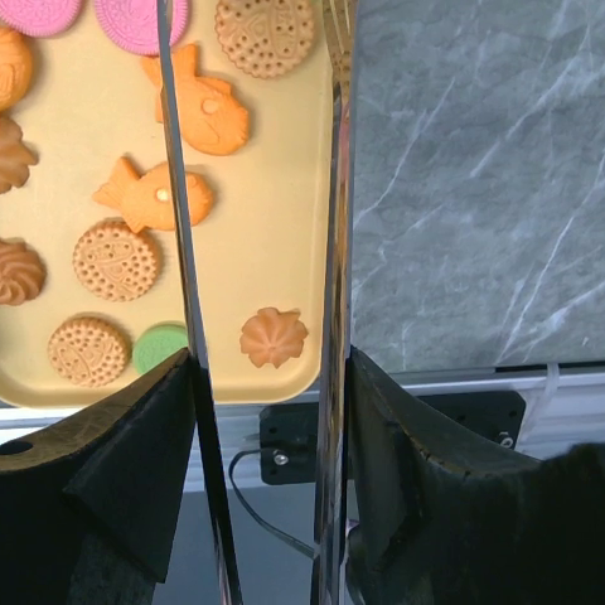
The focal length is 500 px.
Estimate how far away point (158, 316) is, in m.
0.313
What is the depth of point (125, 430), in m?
0.087
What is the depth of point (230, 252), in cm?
29.9
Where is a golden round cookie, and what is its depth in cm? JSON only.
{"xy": [115, 259], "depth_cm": 28.4}
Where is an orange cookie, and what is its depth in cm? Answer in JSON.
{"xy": [266, 37], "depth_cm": 24.0}
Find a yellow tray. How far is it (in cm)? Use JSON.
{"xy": [86, 114], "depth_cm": 25.7}
